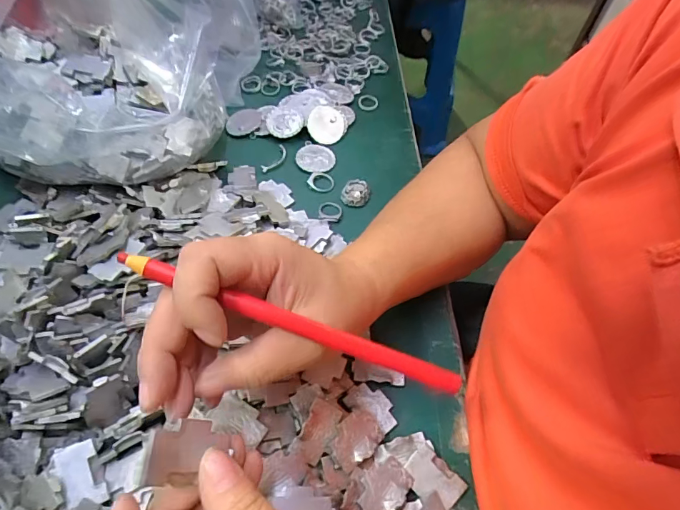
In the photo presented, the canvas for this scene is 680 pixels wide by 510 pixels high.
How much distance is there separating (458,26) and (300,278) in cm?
111.0

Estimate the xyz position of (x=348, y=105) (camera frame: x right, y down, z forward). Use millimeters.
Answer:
(9, -158, 450)

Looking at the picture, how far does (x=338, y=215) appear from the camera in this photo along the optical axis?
0.372 meters

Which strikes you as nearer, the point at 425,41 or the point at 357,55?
the point at 357,55

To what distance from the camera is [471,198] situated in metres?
0.302

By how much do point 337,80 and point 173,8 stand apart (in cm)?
19.9

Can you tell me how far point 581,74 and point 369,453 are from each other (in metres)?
0.246

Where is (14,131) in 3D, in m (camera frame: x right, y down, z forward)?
(-0.252, -0.095, 0.329)

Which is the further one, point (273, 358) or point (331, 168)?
point (331, 168)

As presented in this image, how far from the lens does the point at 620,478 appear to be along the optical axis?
6.62 inches

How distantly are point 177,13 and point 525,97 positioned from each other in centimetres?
39.3

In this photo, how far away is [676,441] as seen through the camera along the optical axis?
15.2 centimetres

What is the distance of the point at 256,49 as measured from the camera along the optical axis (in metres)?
0.454

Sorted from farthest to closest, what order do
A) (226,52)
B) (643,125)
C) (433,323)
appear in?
(226,52), (433,323), (643,125)

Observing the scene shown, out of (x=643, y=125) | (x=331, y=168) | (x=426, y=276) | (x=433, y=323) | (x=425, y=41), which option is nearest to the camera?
(x=643, y=125)

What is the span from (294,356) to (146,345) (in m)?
0.063

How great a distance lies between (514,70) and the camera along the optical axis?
1.539m

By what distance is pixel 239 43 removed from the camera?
0.465 m

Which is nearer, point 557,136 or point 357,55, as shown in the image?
point 557,136

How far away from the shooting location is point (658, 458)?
159mm

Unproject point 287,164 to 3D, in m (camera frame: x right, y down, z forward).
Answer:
(-0.050, -0.086, 0.406)

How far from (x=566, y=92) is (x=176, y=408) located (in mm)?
257

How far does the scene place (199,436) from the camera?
178mm
